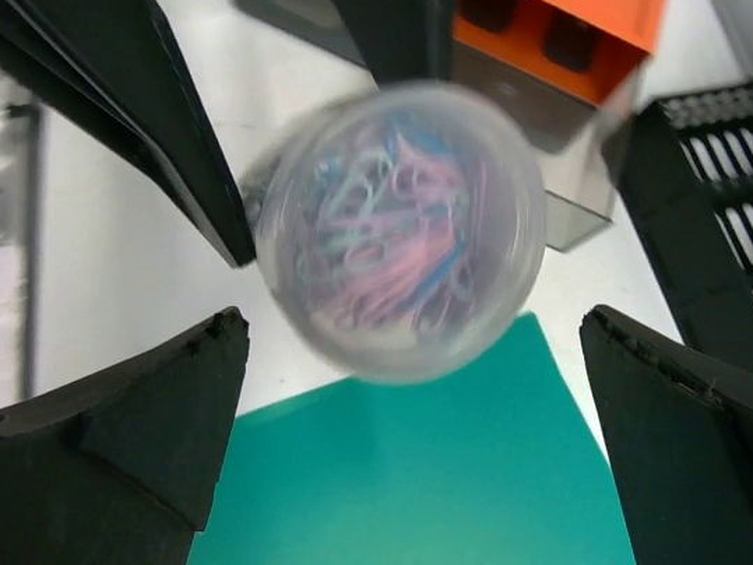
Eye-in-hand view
**Between the box seen at (555, 32) and the image centre, which has the smaller pixel x-coordinate, the object or the centre?
A: the centre
B: the object**
A

**Scanning the camera image from right to left, does the green folder seen at (477, 466) show up later than the gripper?
A: no
B: yes**
A

**Suppose the green folder seen at (477, 466) stays put and the gripper edges right from the camera's view. Does the gap between them shrink?
A: no
B: yes**
B

